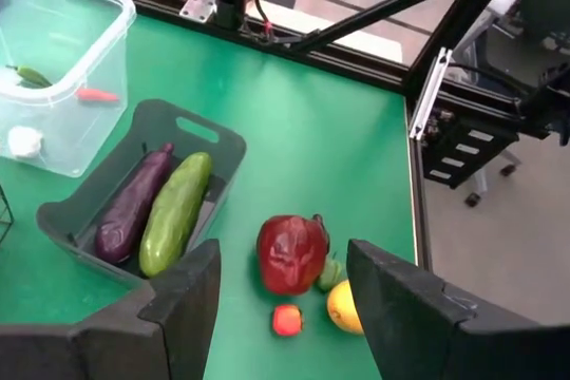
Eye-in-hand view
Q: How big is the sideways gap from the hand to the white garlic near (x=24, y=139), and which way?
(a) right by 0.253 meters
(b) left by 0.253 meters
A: b
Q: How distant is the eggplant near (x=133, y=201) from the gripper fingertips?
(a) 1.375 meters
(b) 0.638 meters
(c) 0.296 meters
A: c
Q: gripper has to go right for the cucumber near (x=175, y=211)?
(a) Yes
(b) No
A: b
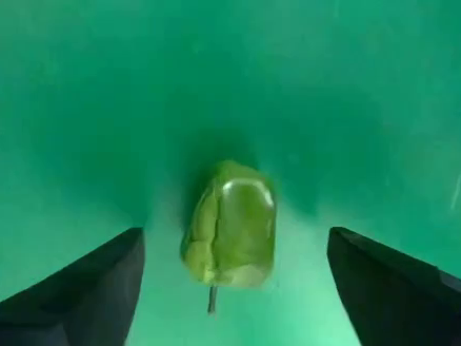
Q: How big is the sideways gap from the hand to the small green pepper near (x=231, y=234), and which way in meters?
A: left by 0.006 meters
